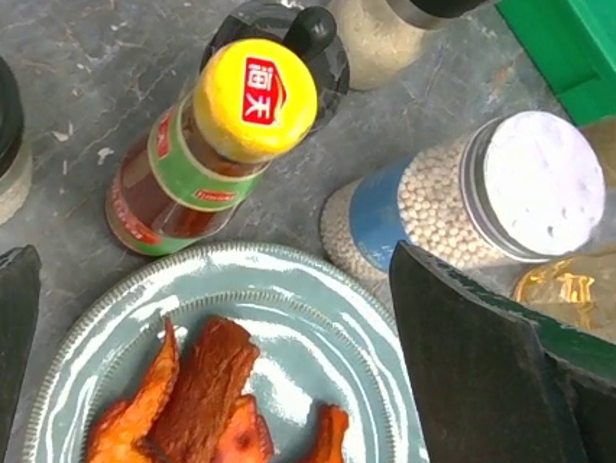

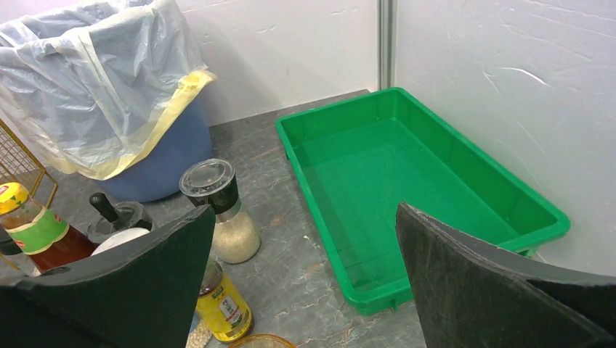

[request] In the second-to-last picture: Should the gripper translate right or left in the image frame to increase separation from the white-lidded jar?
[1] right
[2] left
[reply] 2
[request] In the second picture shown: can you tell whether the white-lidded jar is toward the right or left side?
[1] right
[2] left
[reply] 2
